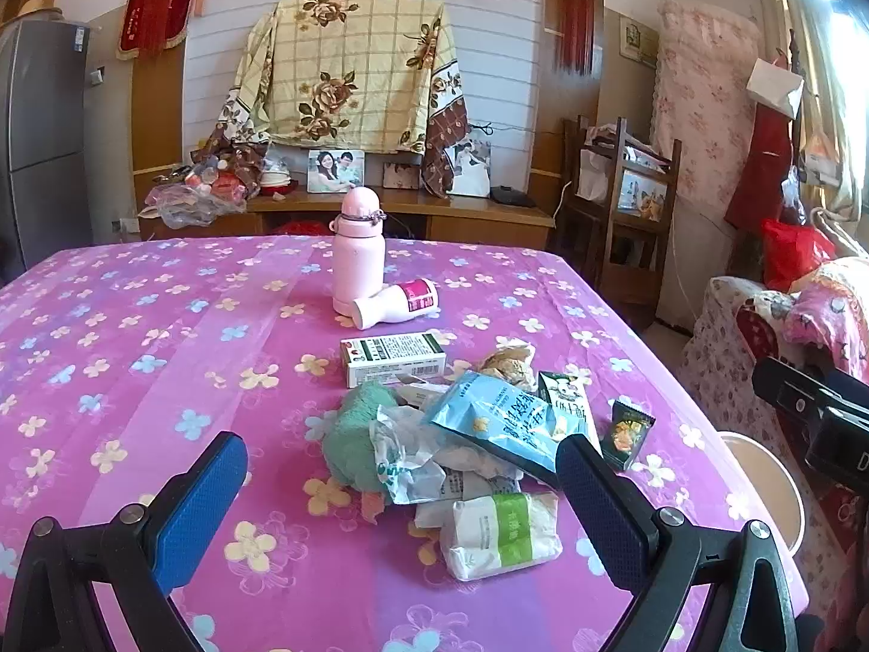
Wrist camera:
Operator: Would the teal plush toy need a longer hook than the pink flask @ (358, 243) to pull it in to the camera?
Robot: no
Operator: If your eyes travel down the frame, which of the teal plush toy or the pink flask is the final one they meet?
Robot: the teal plush toy
